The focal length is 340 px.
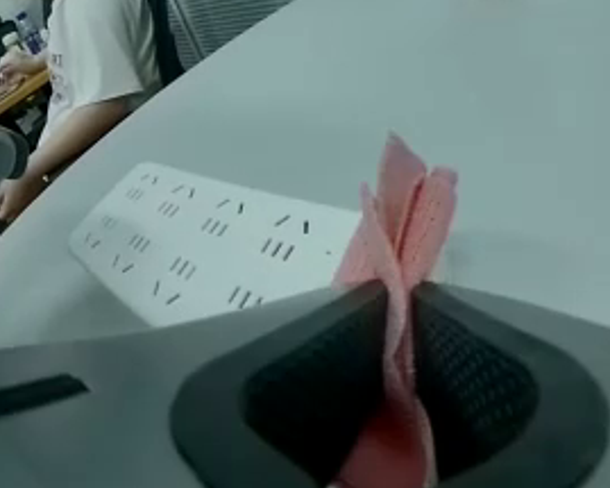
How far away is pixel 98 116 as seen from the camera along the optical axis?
0.718 meters

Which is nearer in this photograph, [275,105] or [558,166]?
[558,166]

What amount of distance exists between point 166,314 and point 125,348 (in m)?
0.098

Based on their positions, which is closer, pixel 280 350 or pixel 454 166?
pixel 280 350

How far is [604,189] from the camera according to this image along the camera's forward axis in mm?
133

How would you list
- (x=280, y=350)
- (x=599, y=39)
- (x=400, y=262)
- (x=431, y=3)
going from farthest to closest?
(x=431, y=3) > (x=599, y=39) > (x=400, y=262) > (x=280, y=350)

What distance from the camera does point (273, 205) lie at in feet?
0.596

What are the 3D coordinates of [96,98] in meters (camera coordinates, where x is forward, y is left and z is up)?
(0.706, 0.482, 0.279)

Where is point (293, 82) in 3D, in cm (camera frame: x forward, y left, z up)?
(31.2, 1.7, 15.2)

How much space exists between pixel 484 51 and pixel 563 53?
0.237 feet

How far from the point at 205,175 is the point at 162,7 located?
0.764 m

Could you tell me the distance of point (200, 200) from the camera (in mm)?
205

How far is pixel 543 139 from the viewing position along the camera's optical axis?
0.165 metres

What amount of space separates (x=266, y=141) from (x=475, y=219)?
0.170 metres

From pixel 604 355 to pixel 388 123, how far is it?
202 millimetres

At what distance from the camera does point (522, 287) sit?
0.434 feet

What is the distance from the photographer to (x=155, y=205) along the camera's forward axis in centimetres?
22.0

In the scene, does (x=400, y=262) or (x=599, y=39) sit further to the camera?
(x=599, y=39)

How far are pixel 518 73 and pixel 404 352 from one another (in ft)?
0.733

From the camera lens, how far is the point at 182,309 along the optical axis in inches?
6.58

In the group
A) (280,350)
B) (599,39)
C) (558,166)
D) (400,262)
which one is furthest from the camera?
(599,39)

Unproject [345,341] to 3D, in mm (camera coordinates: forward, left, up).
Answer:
(99, -10, -27)

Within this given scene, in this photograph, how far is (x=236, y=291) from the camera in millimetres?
160
